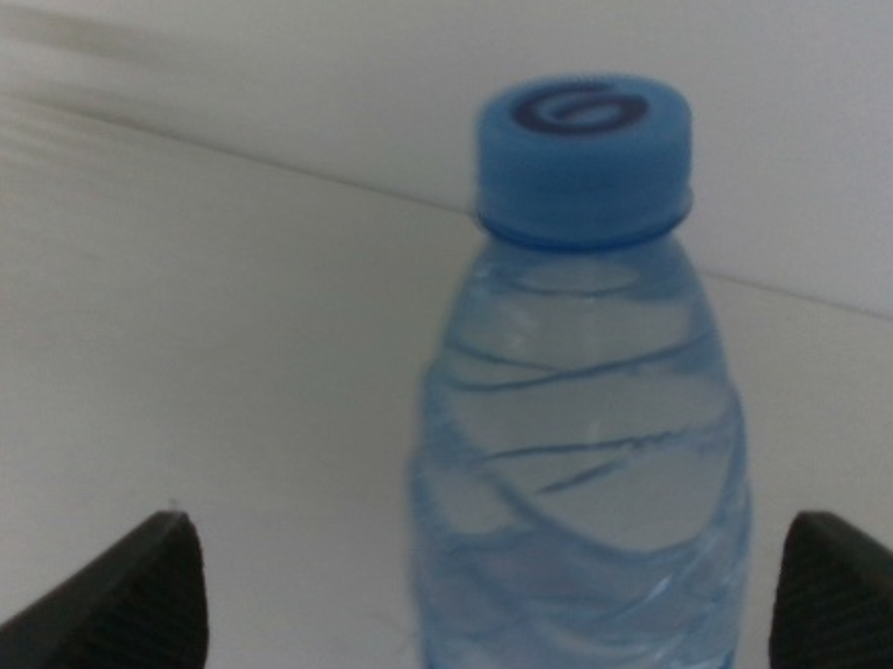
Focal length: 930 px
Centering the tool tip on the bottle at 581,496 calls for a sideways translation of 3.8 cm to the right.
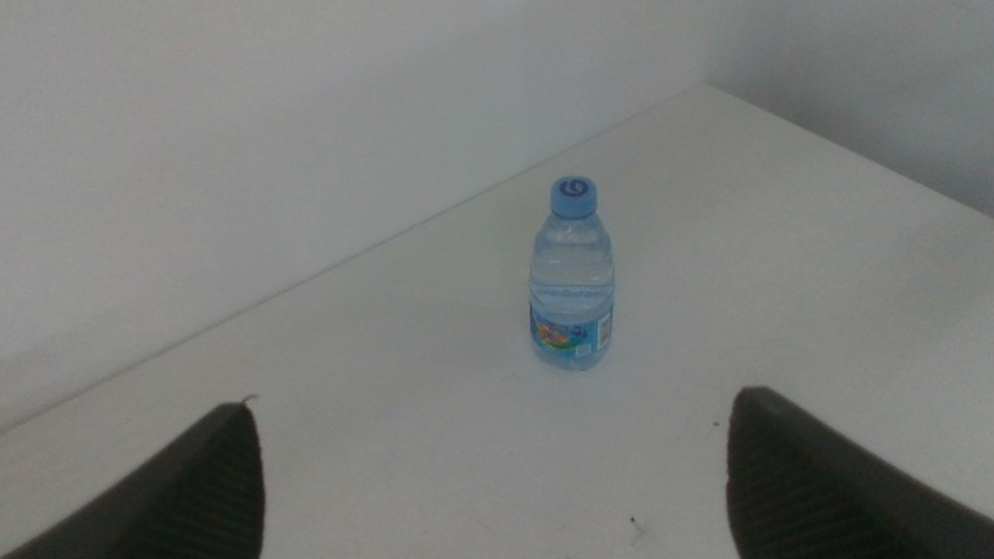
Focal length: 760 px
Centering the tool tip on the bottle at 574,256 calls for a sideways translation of 6.7 cm to the right.
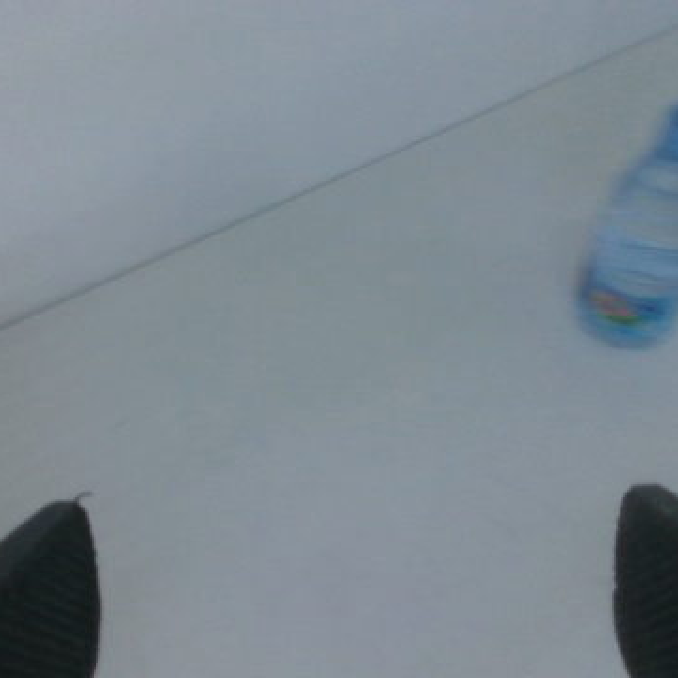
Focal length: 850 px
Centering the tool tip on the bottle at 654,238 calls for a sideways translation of 16.8 cm to the right.
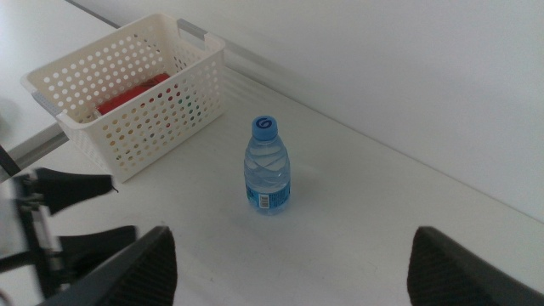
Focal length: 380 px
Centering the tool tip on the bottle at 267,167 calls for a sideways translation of 1.2 cm to the left.
